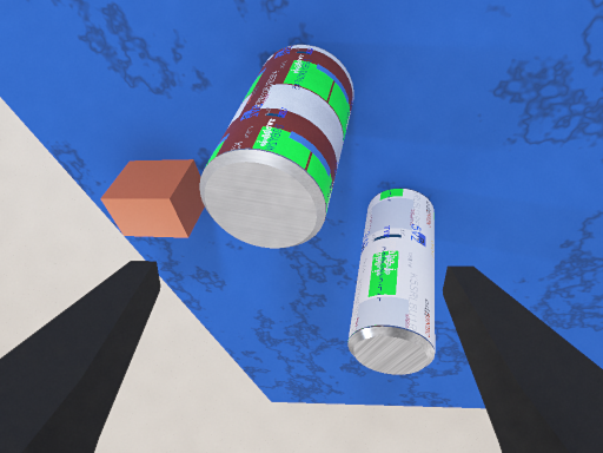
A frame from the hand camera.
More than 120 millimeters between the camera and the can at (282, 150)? Yes
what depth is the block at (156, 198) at 342 millimeters
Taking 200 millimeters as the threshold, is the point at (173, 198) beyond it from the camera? Yes
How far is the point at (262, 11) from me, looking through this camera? 276 millimeters
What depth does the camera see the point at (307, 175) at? 207 millimeters
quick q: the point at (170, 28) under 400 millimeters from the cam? Yes
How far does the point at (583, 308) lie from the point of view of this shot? 405 millimeters
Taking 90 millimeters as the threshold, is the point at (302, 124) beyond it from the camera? Yes
